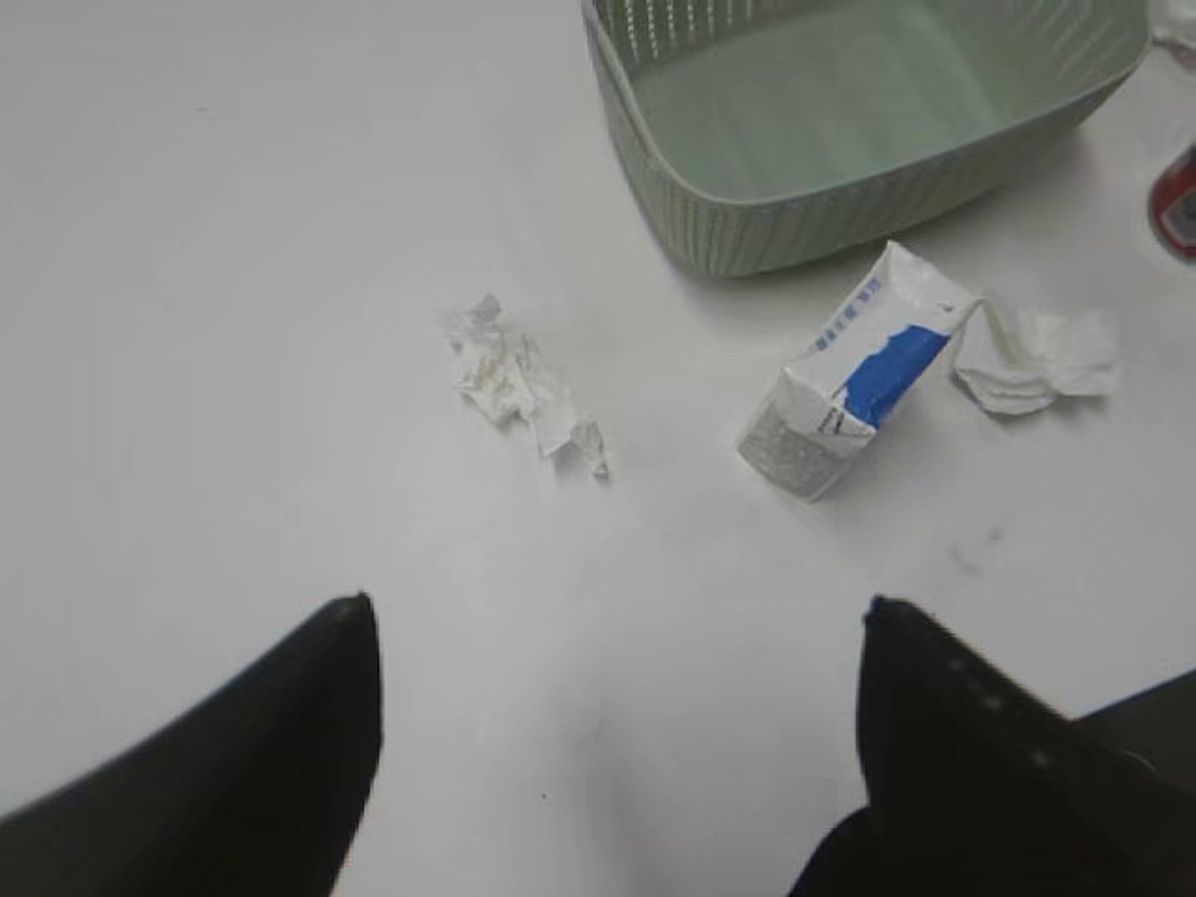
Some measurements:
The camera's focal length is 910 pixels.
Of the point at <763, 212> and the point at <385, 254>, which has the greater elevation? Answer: point at <763, 212>
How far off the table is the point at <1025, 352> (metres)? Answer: 0.017
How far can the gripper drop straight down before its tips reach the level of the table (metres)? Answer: 0.269
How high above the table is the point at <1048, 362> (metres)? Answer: 0.017
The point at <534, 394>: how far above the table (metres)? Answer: 0.025
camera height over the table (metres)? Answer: 0.393
